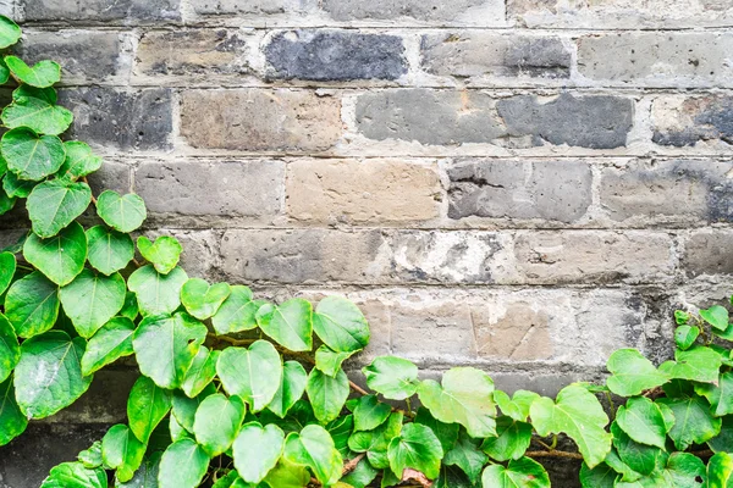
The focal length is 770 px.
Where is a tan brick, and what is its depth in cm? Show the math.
Location: (260, 120)
Edge pixels: (181, 117), (340, 122)
Size in pixels = sqrt((340 - 181)^2 + (122 - 117)^2) = 159 px
Physical size: about 20.5 cm
Distance = focal length * physical size / size in pixels = 770 * 20.5 / 159 = 99.3 cm
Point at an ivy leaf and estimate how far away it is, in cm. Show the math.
Location: (50, 373)
Edge pixels: (33, 417), (65, 332)
Size in pixels = sqrt((65 - 33)^2 + (417 - 332)^2) = 91 px
Physical size: about 11.3 cm
Distance = focal length * physical size / size in pixels = 770 * 11.3 / 91 = 95.6 cm
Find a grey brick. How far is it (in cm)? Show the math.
Location: (519, 189)
Edge pixels: (448, 189), (590, 190)
Size in pixels = sqrt((590 - 448)^2 + (190 - 189)^2) = 142 px
Physical size: about 18.3 cm
Distance = focal length * physical size / size in pixels = 770 * 18.3 / 142 = 99.2 cm
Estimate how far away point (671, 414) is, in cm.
94.8
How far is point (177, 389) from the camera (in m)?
0.946
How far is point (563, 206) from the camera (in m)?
0.997
